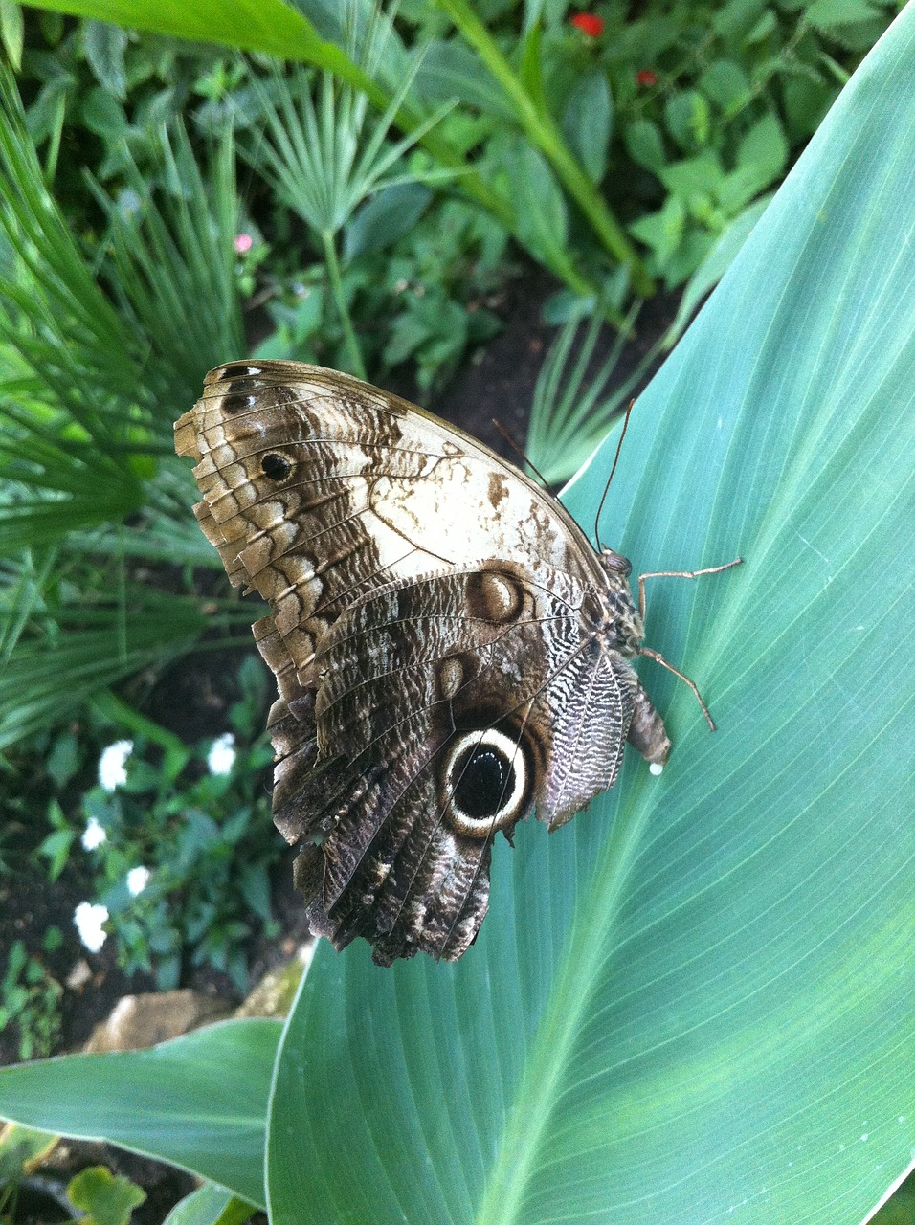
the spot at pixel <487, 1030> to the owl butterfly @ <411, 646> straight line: 7 centimeters
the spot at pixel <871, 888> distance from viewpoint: 19 centimeters
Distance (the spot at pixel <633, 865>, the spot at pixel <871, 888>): 4 centimeters
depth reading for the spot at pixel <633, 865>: 21 centimeters
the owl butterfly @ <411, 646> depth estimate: 22 centimeters
